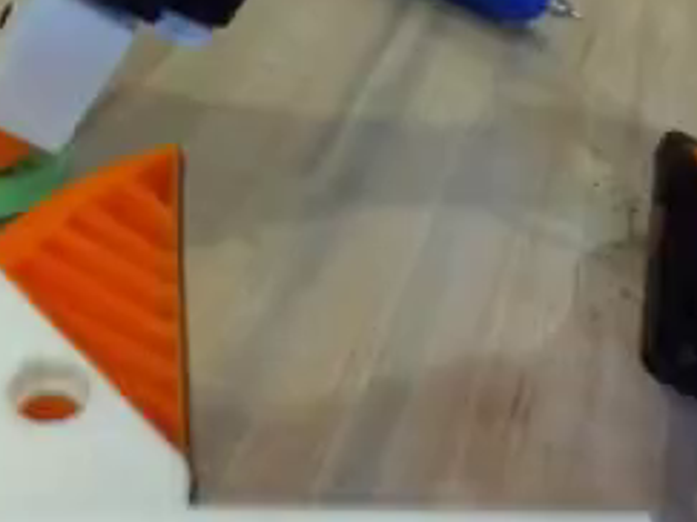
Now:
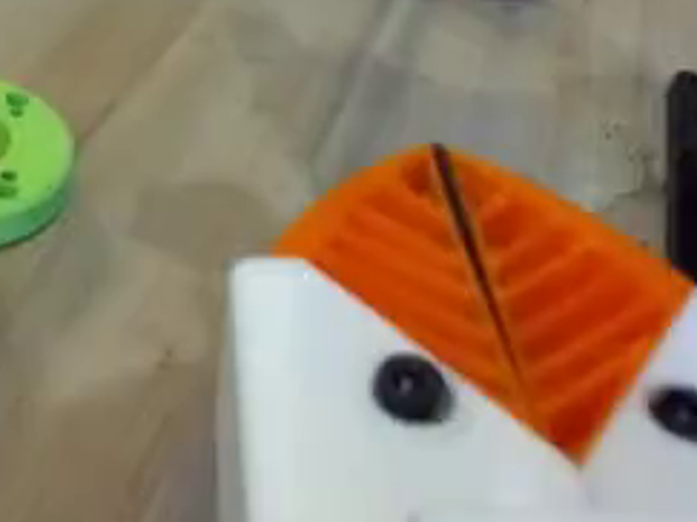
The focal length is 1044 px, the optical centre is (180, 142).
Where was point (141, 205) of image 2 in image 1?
hidden
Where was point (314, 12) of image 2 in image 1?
[320, 29]
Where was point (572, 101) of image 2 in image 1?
[563, 147]
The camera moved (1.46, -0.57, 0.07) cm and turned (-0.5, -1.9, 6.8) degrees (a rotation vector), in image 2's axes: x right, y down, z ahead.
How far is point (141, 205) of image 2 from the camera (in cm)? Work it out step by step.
Match in image 1: hidden, so can't triangulate
Depth by eye ≈ 42.0 cm
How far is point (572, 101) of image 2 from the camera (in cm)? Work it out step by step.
Match in image 1: (563, 147)
Lens distortion: small
With the camera's turn undone = (563, 147) rotated by (0.5, 1.9, -6.8) degrees = (600, 90)
Parallax in x = 600 − 572 = 28 px
Pixels from centre = 600 − 180 = 420 px
Depth = (focal length × move right − pixels from centre × move ahead) / parallax = (1044 × 1.46 − 420 × 0.07) / 28 = (1524.24 − 29.4) / 28 = 1494.84 / 28 = 53.4 cm
